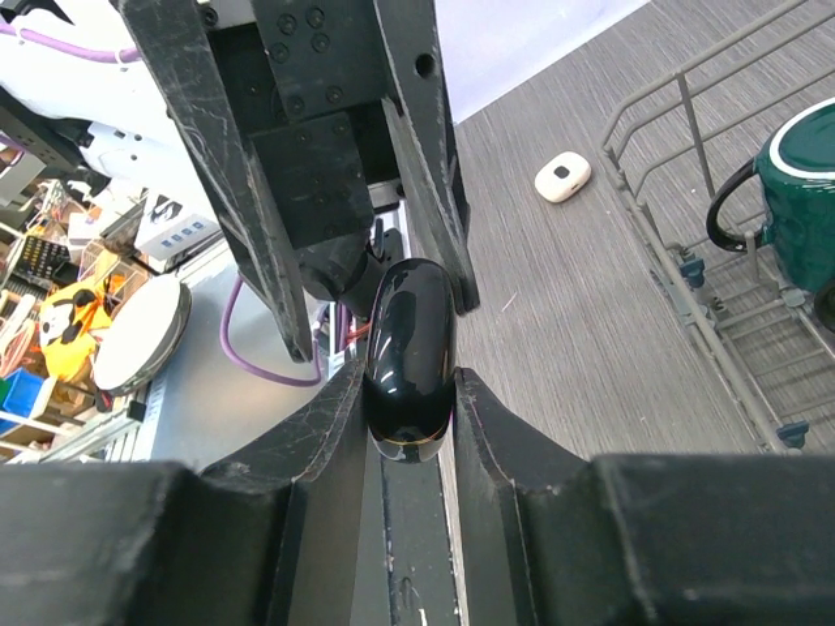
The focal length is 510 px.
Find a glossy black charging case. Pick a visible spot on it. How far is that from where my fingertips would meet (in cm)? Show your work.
Where the fingertips would meet: pixel (409, 374), depth ≈ 14.9 cm
Glossy black charging case: pixel (409, 342), depth ≈ 12.2 cm
Forward = object depth - fingertip depth = 12.2 - 14.9 = -2.7 cm
Right of the fingertips ≈ 0.0 cm
Down from the fingertips ≈ -1.1 cm
Straight-line distance = √(forward² + right² + down²) = √((-2.7)² + 0.0² + (-1.1)²) = 2.9 cm
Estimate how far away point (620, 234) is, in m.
0.46
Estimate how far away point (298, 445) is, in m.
0.08
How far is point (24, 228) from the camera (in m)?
3.79
